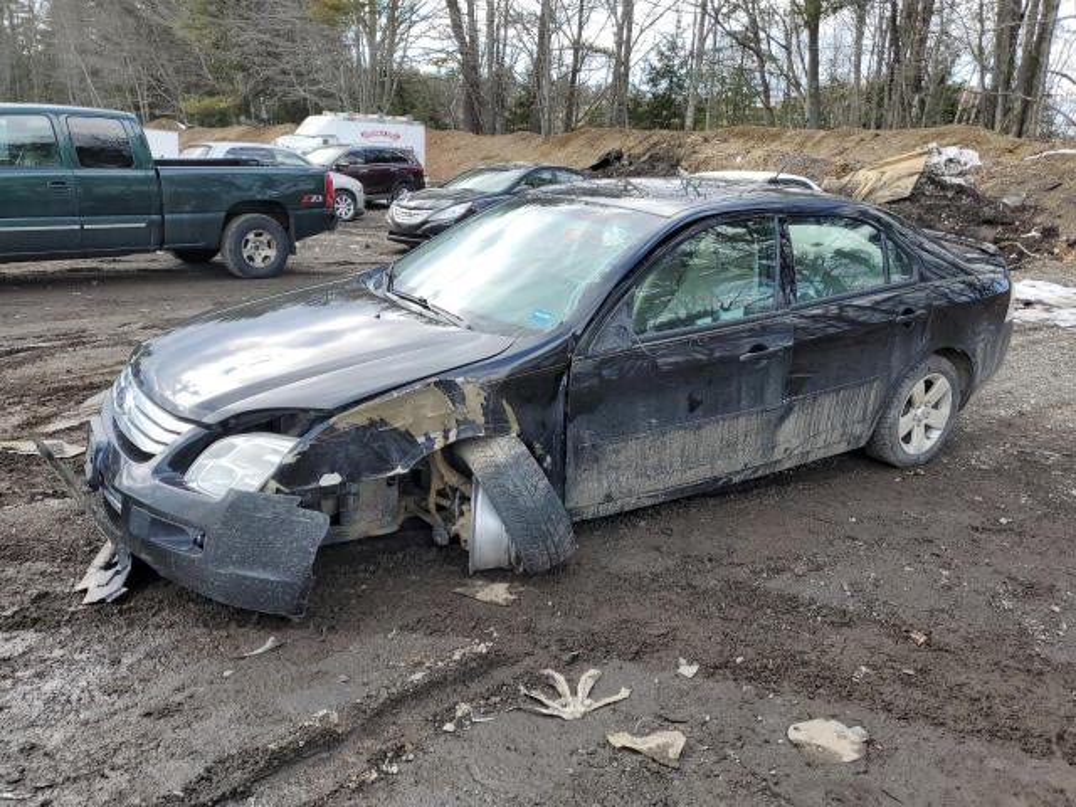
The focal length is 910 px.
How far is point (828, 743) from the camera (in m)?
2.78
